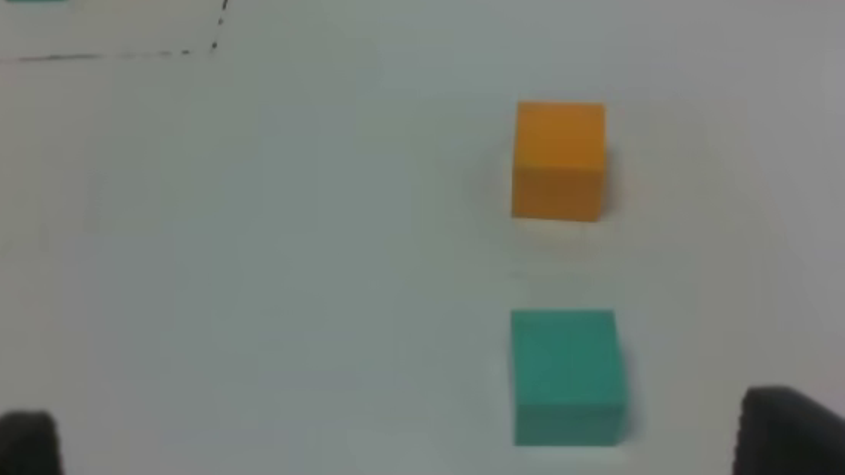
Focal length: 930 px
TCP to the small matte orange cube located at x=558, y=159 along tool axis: 28.9 cm
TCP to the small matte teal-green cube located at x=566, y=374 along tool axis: 19.7 cm
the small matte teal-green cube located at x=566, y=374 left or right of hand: right
